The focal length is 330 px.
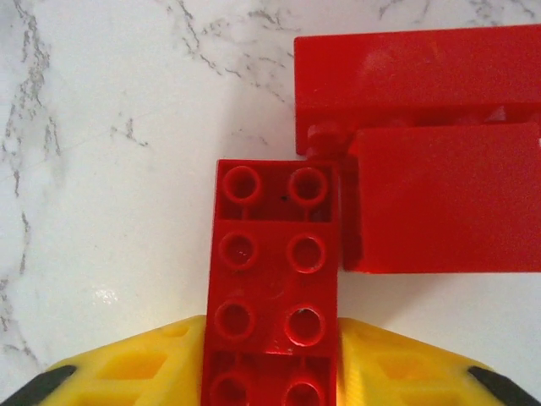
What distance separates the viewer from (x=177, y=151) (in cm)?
10.9

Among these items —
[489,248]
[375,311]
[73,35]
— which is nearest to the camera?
[489,248]

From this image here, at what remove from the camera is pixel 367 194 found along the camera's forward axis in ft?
0.230

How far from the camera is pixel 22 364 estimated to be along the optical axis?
0.330 feet

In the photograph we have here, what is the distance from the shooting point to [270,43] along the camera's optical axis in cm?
11.4

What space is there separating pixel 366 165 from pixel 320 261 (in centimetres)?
2.4

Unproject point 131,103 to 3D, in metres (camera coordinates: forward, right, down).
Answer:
(0.114, -0.048, -0.035)

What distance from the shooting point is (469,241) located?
6.6cm

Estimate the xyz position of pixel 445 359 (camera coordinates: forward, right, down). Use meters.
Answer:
(0.066, 0.035, 0.031)

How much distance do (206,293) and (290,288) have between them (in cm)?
3.3

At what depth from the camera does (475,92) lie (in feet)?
0.235

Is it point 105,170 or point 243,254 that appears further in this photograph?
point 105,170

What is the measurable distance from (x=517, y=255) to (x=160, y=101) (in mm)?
109

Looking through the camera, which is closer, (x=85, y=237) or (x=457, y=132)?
(x=457, y=132)

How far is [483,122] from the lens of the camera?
7.5 cm

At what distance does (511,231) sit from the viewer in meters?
0.066

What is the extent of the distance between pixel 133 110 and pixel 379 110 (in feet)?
0.270
